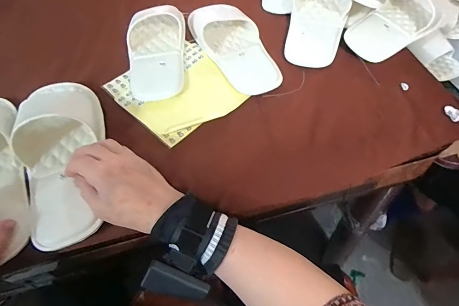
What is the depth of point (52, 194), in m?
0.37
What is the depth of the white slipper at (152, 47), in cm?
51.0
